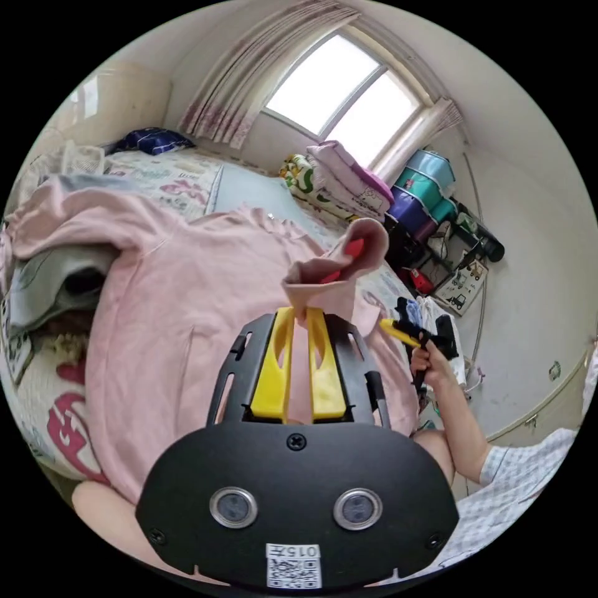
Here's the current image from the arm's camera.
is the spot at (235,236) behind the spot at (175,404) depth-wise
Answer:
Yep
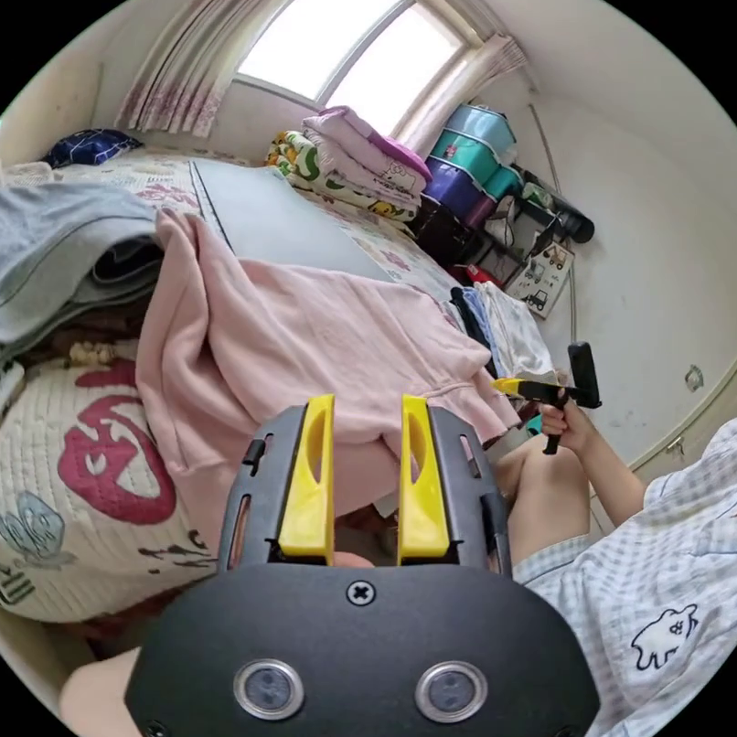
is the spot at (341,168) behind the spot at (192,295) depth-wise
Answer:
Yep
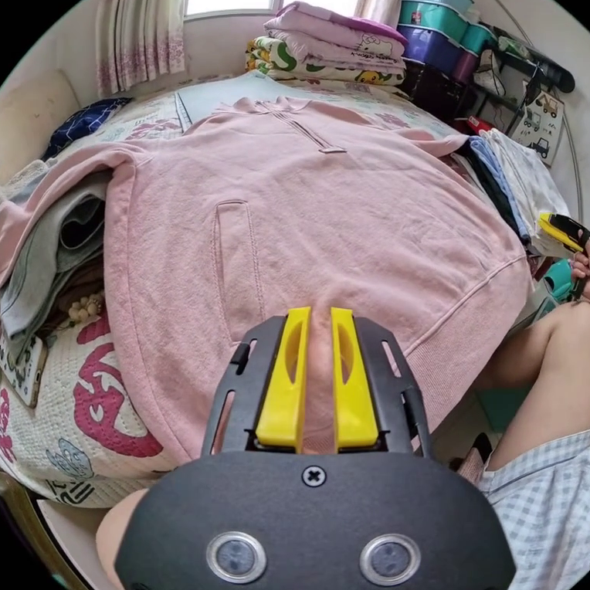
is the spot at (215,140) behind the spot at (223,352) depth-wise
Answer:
Yep
